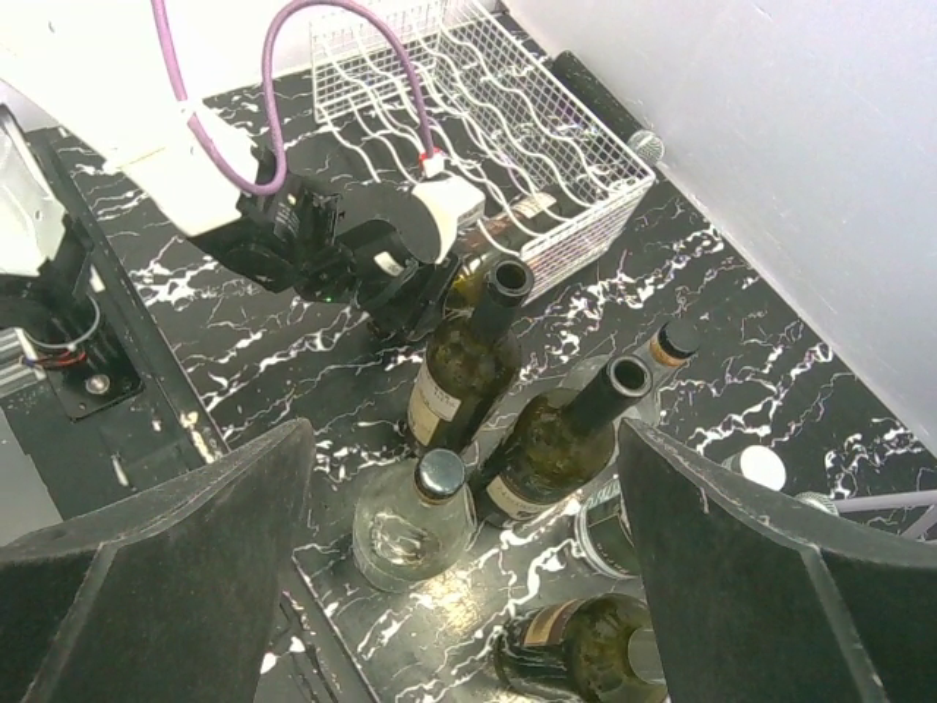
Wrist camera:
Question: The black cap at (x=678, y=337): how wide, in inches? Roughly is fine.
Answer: Maybe 1 in.

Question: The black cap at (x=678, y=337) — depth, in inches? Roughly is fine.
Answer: Approximately 16 in.

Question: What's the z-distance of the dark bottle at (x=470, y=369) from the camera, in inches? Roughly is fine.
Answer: Its depth is about 16 in.

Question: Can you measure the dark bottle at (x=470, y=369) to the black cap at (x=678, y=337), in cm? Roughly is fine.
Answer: Straight line: 15 cm.

